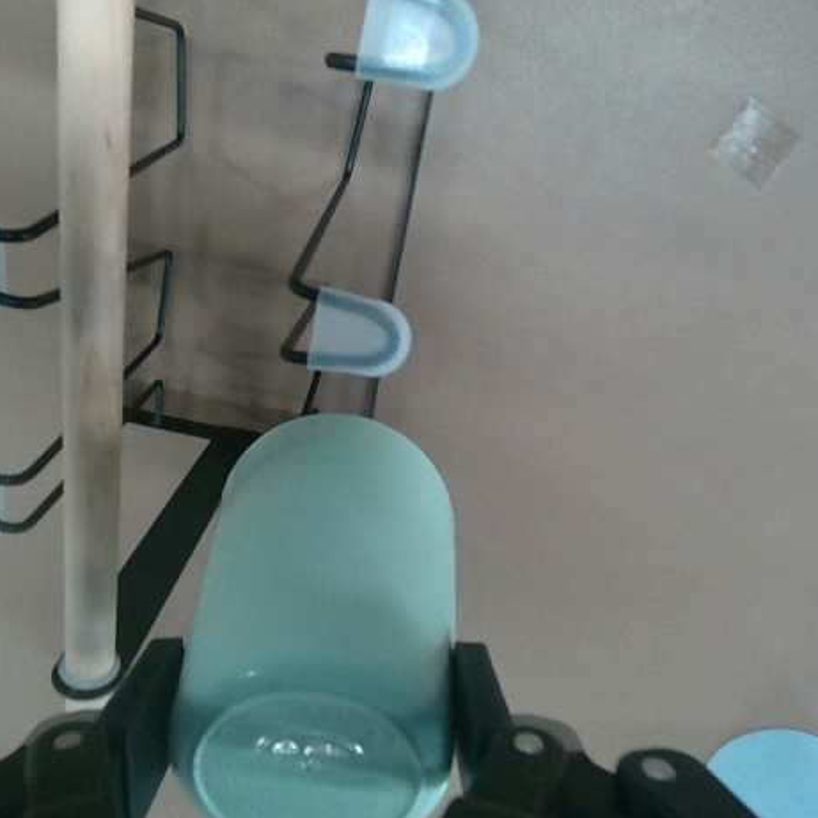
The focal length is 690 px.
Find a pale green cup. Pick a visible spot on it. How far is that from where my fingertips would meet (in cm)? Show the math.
Where the fingertips would meet: at (322, 675), depth ≈ 16.4 cm
Pale green cup: at (311, 723), depth ≈ 12.6 cm
Forward = object depth - fingertip depth = 12.6 - 16.4 = -3.8 cm
Right of the fingertips ≈ 0.0 cm
Down from the fingertips ≈ -0.5 cm
Distance = sqrt(forward^2 + right^2 + down^2) = sqrt((-3.8)^2 + 0.0^2 + (-0.5)^2) = 3.8 cm
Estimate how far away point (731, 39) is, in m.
0.262
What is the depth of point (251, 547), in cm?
15.4
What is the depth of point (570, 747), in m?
0.115
